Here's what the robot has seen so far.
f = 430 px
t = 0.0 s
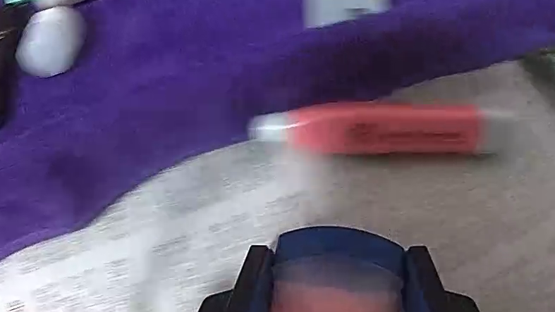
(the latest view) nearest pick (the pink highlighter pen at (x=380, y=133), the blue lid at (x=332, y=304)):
The blue lid
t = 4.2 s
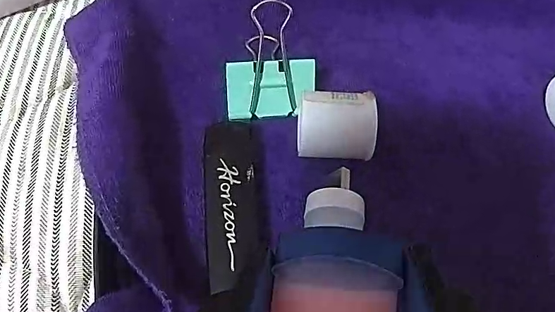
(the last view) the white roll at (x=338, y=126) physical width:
3.3 cm
